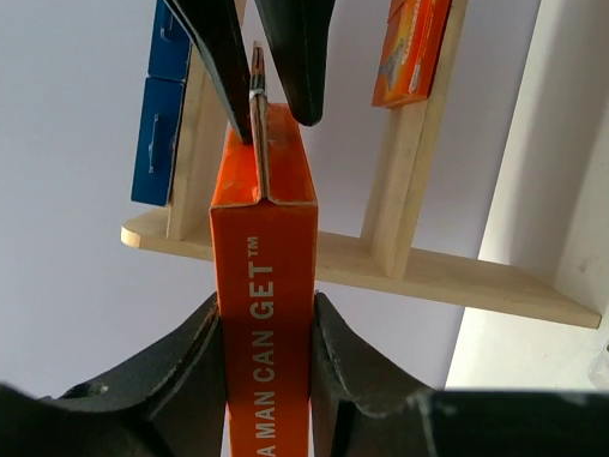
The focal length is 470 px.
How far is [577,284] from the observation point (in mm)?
507

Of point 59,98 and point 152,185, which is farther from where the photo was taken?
point 59,98

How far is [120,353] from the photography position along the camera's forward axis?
758 millimetres

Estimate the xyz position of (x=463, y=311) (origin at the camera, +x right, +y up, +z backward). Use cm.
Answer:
(26.1, -13.6, -77.9)

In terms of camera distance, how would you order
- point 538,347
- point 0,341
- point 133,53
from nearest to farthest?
point 538,347 < point 133,53 < point 0,341

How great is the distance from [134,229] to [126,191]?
0.303m

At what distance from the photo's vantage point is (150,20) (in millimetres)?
677

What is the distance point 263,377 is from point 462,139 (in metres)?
0.685

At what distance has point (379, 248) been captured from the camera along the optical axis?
50.8cm

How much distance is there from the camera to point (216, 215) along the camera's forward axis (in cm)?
10.9

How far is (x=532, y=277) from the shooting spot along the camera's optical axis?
59.1 centimetres

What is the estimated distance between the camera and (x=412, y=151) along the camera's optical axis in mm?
441

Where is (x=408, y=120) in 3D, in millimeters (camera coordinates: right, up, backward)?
(105, 109, -484)

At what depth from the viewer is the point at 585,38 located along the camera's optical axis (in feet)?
1.900

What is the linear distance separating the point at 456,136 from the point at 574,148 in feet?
0.671

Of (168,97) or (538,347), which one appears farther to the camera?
(538,347)

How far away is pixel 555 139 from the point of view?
0.601 m

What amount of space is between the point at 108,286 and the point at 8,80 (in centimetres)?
34.0

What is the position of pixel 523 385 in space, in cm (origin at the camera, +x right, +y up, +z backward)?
(26.4, -19.0, -56.8)

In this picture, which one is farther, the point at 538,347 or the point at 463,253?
the point at 463,253

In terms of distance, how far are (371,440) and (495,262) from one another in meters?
0.708

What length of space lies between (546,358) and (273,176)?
523mm

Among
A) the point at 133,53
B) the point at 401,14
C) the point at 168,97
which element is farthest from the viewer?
the point at 133,53
